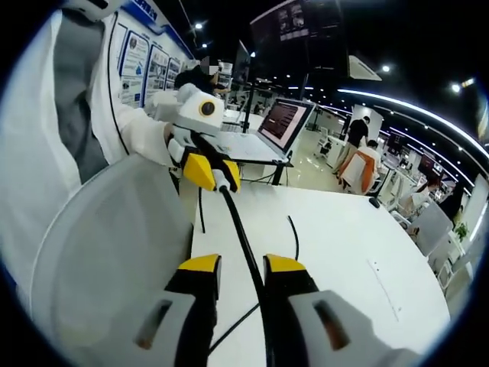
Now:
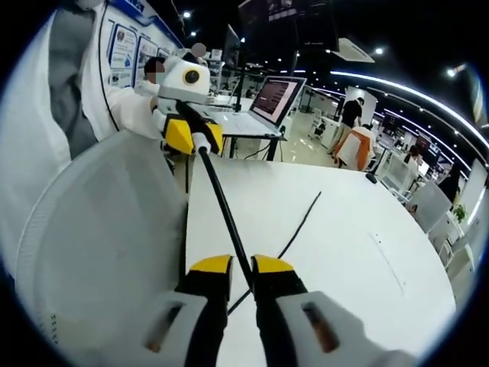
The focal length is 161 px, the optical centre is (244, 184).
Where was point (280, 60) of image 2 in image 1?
[288, 76]
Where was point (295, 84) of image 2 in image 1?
[304, 109]
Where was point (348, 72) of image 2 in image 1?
[355, 90]
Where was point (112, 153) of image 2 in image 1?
[123, 178]
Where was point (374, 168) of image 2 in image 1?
[378, 189]
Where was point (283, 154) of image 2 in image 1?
[288, 173]
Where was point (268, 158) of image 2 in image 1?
[274, 182]
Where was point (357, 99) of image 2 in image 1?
[364, 118]
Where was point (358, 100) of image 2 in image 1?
[364, 119]
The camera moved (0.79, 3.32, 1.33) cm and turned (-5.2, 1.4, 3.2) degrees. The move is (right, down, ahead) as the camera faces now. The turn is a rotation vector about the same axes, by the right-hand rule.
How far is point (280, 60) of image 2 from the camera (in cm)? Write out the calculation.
Match in image 1: (288, 76)
Lens distortion: too large to triangulate
Estimated depth ≈ 362.2 cm
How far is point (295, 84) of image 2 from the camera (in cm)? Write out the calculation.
Match in image 1: (304, 109)
Lens distortion: too large to triangulate
Estimated depth ≈ 50.2 cm
